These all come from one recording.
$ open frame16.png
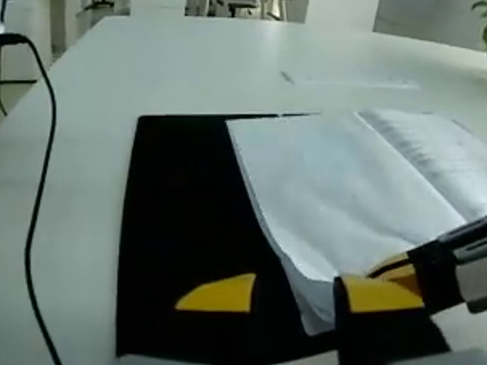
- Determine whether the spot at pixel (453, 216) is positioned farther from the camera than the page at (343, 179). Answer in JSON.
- {"estimate": false}
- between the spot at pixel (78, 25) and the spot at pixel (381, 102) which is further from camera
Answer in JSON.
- {"estimate": "spot at pixel (78, 25)"}
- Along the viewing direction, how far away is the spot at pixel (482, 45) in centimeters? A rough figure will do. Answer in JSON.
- {"estimate_cm": 217}
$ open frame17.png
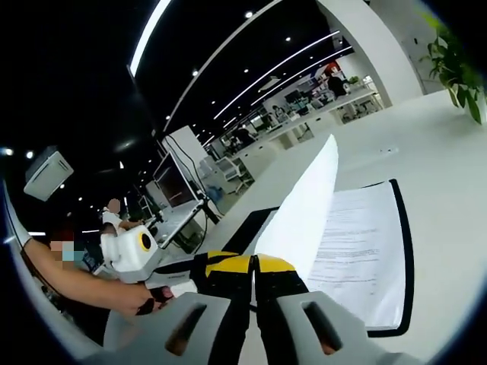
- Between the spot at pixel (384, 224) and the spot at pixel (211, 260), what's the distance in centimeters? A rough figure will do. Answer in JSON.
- {"estimate_cm": 29}
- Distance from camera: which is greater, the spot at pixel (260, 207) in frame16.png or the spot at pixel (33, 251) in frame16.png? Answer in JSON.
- {"estimate": "spot at pixel (260, 207) in frame16.png"}
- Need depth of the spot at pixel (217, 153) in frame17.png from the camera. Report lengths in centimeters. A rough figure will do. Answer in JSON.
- {"estimate_cm": 533}
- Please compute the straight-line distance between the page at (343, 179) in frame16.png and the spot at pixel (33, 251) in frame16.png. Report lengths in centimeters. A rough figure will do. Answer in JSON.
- {"estimate_cm": 29}
